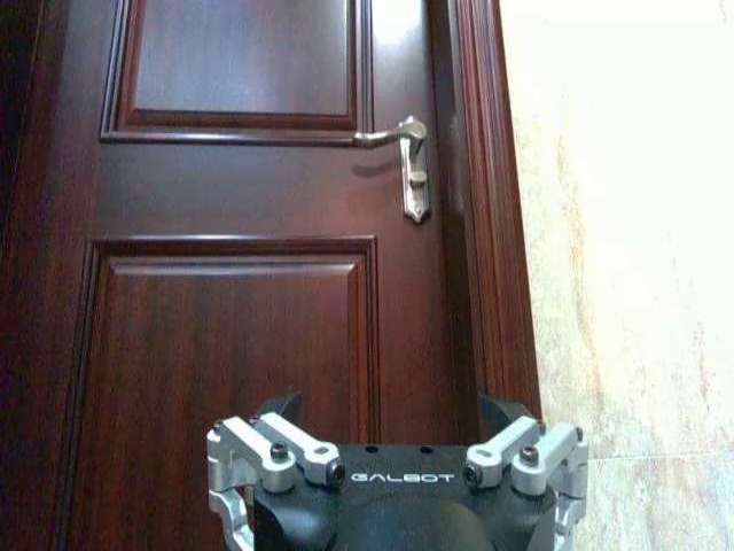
From the camera, how far is the spot at [188, 72] (m)? A rough figure will do. Reply in plain English.
Answer:
The estimated depth of the spot at [188, 72] from the camera is 0.62 metres.
Give me the range from the camera to the spot at [111, 343]. Give it in m. A rough figure will do. Reply in plain English.
Answer:
From the lens, the spot at [111, 343] is about 0.53 metres away.
I'm wondering how far the spot at [188, 72] is from the dark door at [241, 287]. Give it in m. A rough figure will do. Reply in plain English.
Answer:
Between the dark door at [241, 287] and the spot at [188, 72], the distance is 0.29 metres.
Work out how far the spot at [92, 382] is from the camera's viewpoint. Give it in m. A rough figure will do. Reply in plain English.
Answer:
The spot at [92, 382] is at a depth of 0.51 metres.
